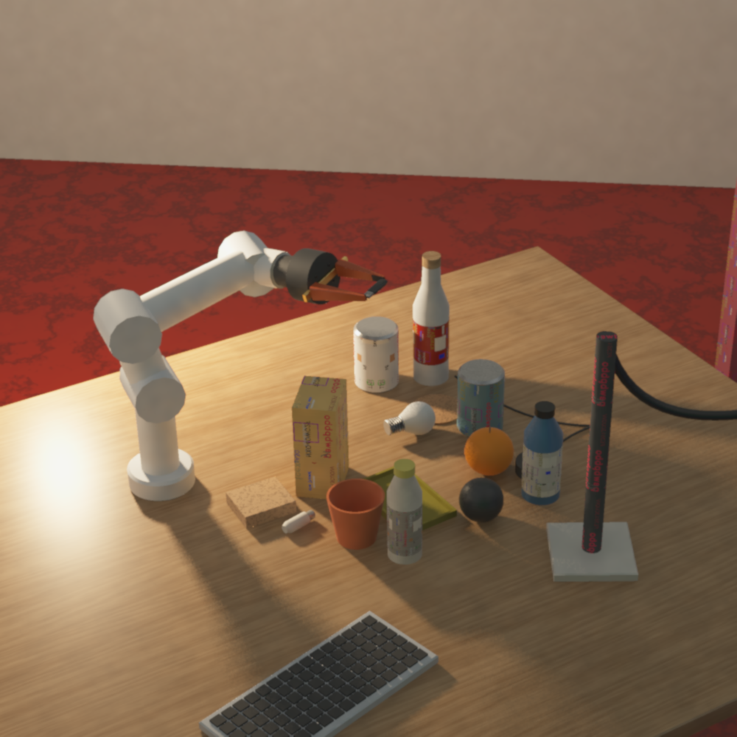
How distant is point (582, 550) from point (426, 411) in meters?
0.383

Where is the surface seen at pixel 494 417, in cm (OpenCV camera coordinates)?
(19.9, 7.8, 256.3)

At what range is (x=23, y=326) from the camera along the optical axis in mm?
4115

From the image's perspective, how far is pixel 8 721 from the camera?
206.5 cm

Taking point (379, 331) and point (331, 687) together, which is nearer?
point (331, 687)

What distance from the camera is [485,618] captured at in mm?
2218

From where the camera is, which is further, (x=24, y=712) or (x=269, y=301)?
(x=269, y=301)

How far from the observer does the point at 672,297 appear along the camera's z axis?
4188 millimetres

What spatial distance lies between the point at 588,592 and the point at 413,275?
213.2 cm

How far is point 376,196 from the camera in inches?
185.64

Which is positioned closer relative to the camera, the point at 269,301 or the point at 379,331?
the point at 379,331

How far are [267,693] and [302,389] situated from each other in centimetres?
51.2

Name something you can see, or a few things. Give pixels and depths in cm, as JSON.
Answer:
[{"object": "bottle", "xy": [542, 456], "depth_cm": 238.6}, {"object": "plug", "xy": [298, 522], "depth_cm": 238.3}]

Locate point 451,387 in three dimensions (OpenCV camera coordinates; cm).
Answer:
(13.9, 3.1, 271.5)

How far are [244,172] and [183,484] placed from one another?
2.534m

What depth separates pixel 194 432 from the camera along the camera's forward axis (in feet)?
8.568

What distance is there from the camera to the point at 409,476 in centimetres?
225.2

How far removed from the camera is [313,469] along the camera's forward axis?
242.8cm
